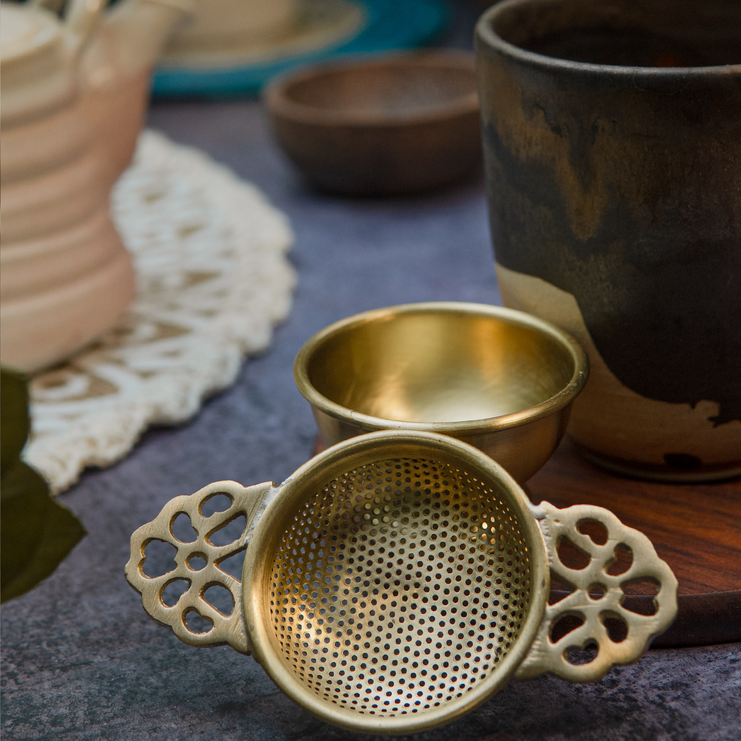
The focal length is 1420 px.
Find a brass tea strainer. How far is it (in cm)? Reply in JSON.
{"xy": [400, 582], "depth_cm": 29.8}
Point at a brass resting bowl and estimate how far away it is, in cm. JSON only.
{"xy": [447, 377], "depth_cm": 36.9}
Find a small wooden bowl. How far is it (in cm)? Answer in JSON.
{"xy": [381, 122], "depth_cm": 54.6}
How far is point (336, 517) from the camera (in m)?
0.303
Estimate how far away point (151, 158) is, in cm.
64.0
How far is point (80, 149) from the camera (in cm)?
44.1
